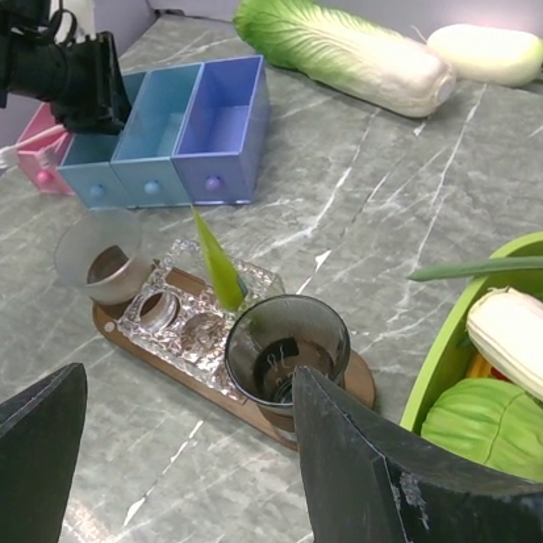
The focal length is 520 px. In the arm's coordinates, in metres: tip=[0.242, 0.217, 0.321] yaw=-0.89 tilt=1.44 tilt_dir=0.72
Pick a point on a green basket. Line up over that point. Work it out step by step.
Green basket: at (446, 364)
Spot straight below the gripper: (326, 540)
Error right in the picture ≈ 0.106 m
Error up in the picture ≈ 0.104 m
Picture right, in the arm's axes = (cos(yaw), sin(yaw)) = (cos(-0.89), sin(-0.89)) = (0.629, -0.777)
Picture up, in the arm's axes = (-sin(yaw), cos(yaw)) = (0.777, 0.629)
Move = error right · picture right + error up · picture up = 0.106 · (0.629, -0.777) + 0.104 · (0.777, 0.629) = (0.147, -0.017) m
Goal = tip + move = (0.242, 0.217) + (0.147, -0.017) = (0.389, 0.200) m
Length of the move = √(0.147² + (-0.017)²) = 0.148 m
Lined up before the move (within 0.02 m)? 0.148 ≥ 0.02, so no
